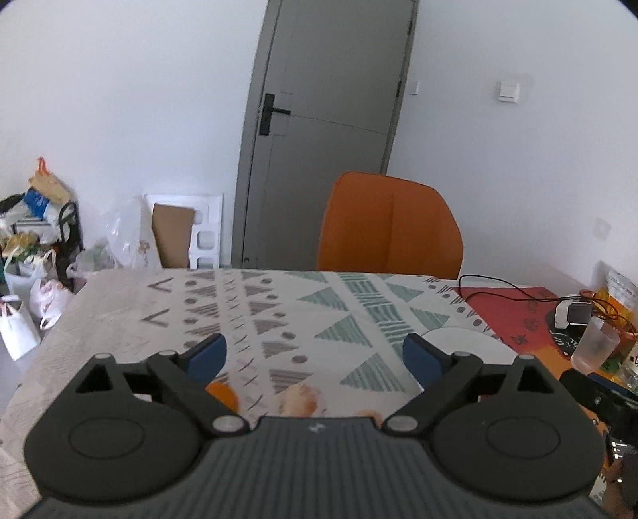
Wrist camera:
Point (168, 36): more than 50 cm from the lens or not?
yes
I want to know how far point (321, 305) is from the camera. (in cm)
46.4 cm
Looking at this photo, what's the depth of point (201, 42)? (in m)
1.144 m
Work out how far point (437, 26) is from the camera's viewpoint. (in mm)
1149 mm
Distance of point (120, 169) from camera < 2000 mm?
yes
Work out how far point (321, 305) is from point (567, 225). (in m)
0.842 m
